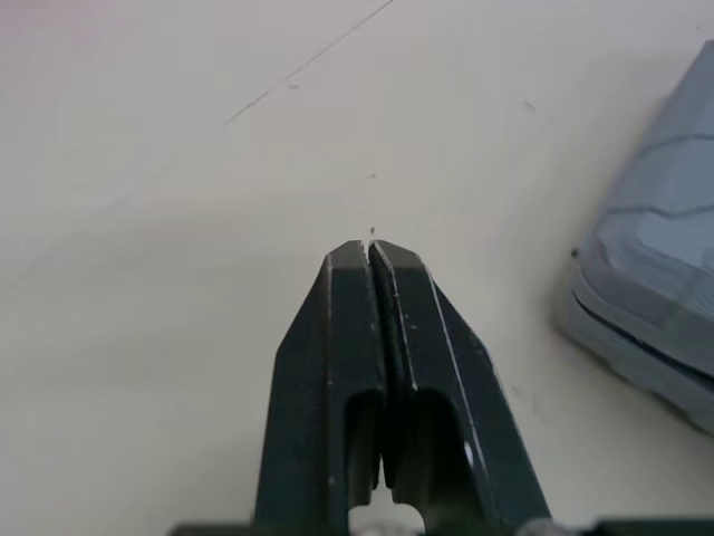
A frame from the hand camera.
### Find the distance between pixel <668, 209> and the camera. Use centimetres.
13.0cm

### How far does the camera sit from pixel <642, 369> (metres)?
0.128m

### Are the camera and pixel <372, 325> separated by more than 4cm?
yes

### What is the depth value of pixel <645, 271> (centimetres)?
12.0cm

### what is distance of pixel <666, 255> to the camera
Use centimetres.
11.9cm

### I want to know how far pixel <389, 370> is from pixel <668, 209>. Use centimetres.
11.6cm

